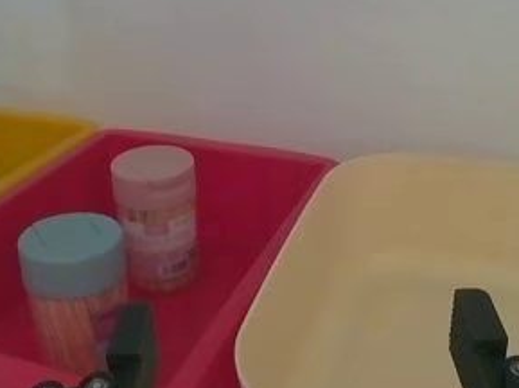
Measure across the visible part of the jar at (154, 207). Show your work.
Physical span ≈ 8.6 cm
Endpoints: (152, 146), (157, 289)
Span in pixels = √((157 - 152)² + (289 - 146)²) = 143 px
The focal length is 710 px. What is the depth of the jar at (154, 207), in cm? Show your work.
Depth = focal length · physical span / span in pixels = 710 · 8.6 / 143 = 42.7 cm
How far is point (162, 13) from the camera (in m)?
0.52
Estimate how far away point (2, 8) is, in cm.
56.2
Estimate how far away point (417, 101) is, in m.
0.48
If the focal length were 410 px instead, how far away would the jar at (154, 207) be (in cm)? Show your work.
Depth = focal length · physical span / span in pixels = 410 · 8.6 / 143 = 24.7 cm
